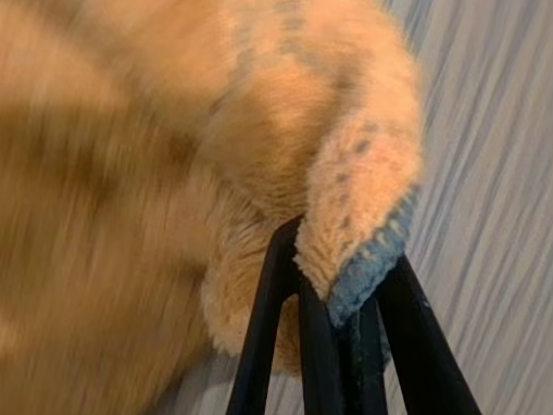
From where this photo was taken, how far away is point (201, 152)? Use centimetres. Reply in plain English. Relative to the camera, point (201, 152) sits at a depth of 14.6 cm.
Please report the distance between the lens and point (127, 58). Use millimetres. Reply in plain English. The camera is separated from point (127, 58) by 142 mm.
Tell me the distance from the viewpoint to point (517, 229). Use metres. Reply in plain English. The distance between the lens and point (517, 229) is 0.208 m.
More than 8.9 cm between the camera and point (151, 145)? Yes.
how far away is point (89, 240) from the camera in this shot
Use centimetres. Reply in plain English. Seen from the camera, point (89, 240) lies at a depth of 16.0 cm.
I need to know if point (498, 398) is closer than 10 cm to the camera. No.
